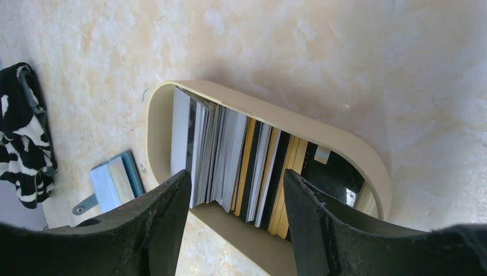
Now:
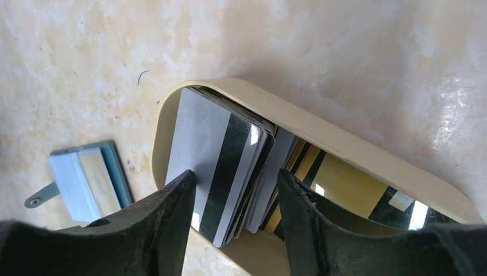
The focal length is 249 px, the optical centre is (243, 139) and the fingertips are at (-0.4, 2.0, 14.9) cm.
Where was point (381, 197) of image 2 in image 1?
[305, 154]
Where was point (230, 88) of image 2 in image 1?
[189, 84]
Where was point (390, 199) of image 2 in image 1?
[314, 155]
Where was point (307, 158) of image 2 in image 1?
[249, 131]
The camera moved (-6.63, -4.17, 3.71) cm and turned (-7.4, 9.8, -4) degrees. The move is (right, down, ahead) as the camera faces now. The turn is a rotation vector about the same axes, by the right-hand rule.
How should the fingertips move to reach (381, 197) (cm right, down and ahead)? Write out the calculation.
Match in image 1: (305, 154)
Lens distortion: small
With the camera's turn undone = (305, 154) rotated by (7.4, -9.8, 4) degrees = (261, 124)
Disparity in x = 261 − 381 = -120 px
Pixels from centre = 261 − 243 = 18 px
Depth = (focal length × move right − pixels from centre × move ahead) ÷ disparity = (249 × (-6.63) − 18 × 3.71) ÷ (-120) = (-1650.87 − 66.78) ÷ (-120) = -1717.65 ÷ (-120) = 14.3 cm
Right of the camera = (x − centre x) × depth ÷ focal length = (381 − 243) × 14.3 ÷ 249 = 7.9 cm
Down from the camera = (y − centre y) × depth ÷ focal length = (197 − 139) × 14.3 ÷ 249 = 3.3 cm
From the fingertips = (right, down, depth) − fingertips = (7.9, 3.3, 14.3) − (-0.4, 2.0, 14.9) = (8.3, 1.3, -0.6) cm
If I closed now, would that point be between the fingertips? no
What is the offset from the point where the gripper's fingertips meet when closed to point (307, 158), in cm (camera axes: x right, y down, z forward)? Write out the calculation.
Match in image 1: (249, 131)
Lens distortion: small
With the camera's turn undone = (249, 131) rotated by (7.4, -9.8, 4) degrees = (208, 97)
Disparity in x = 208 − 307 = -99 px
Pixels from centre = 208 − 243 = -35 px
Depth = (focal length × move right − pixels from centre × move ahead) ÷ disparity = (249 × (-6.63) − (-35) × 3.71) ÷ (-99) = (-1650.87 − (-129.85)) ÷ (-99) = -1521.02 ÷ (-99) = 15.4 cm
Right of the camera = (x − centre x) × depth ÷ focal length = (307 − 243) × 15.4 ÷ 249 = 4.0 cm
Down from the camera = (y − centre y) × depth ÷ focal length = (158 − 139) × 15.4 ÷ 249 = 1.2 cm
From the fingertips = (right, down, depth) − fingertips = (4.0, 1.2, 15.4) − (-0.4, 2.0, 14.9) = (4.4, -0.8, 0.5) cm
If I closed now, would that point be between the fingertips? maybe
